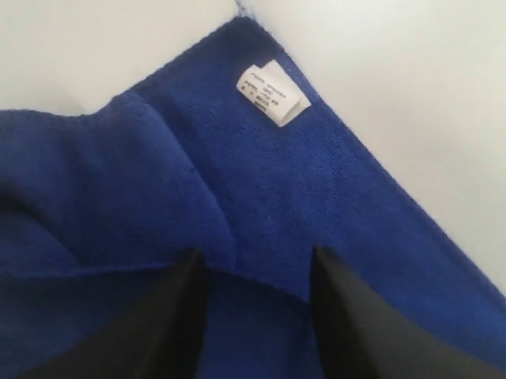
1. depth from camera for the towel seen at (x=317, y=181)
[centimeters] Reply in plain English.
The towel seen at (x=317, y=181) is at a depth of 14.3 cm.
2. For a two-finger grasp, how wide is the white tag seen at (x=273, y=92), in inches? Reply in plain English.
From the image, the width of the white tag seen at (x=273, y=92) is estimated at 0.7 in.
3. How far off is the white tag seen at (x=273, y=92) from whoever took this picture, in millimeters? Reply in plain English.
Relative to the camera, the white tag seen at (x=273, y=92) sits at a depth of 150 mm.
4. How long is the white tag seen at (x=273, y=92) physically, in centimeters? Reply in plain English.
From one end to the other, the white tag seen at (x=273, y=92) is roughly 2.7 cm.
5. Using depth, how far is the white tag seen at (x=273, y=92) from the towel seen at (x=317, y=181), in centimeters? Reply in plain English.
The white tag seen at (x=273, y=92) and the towel seen at (x=317, y=181) are 3.8 cm apart.
